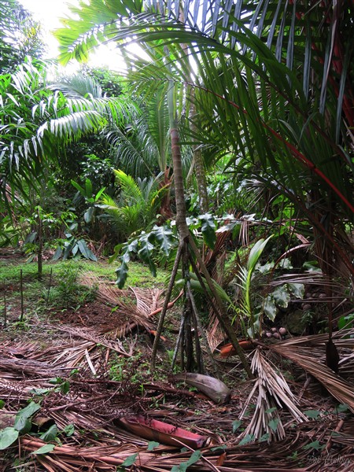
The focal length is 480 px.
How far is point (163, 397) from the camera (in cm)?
347.8
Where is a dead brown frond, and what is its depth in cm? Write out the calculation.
Pixel: (269, 400)
Edges: (259, 348), (272, 439)
Span in the image = sqrt((272 - 259)^2 + (439 - 348)^2) = 92 px
Physical span ≈ 60.5 cm
Distance from the camera = focal length * physical span / span in the image = 480 * 60.5 / 92 = 315.7 cm
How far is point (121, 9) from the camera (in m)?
3.499
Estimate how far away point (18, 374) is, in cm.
360.9
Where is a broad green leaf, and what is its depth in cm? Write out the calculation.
Pixel: (147, 252)
Edges: (143, 234), (154, 276)
Span in the image = sqrt((154 - 143)^2 + (276 - 234)^2) = 43 px
Physical span ≈ 35.5 cm
Distance from the camera = focal length * physical span / span in the image = 480 * 35.5 / 43 = 396.3 cm
